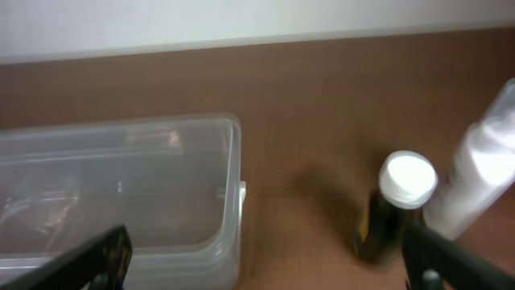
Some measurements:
Along the gripper's pointing direction, how far is the fingertip plane from the translucent white bottle @ 481,176, in cm? Just the number.
8.8
How far is the translucent white bottle @ 481,176 laterally from where the fingertips are, in cm?
16.1 to the right
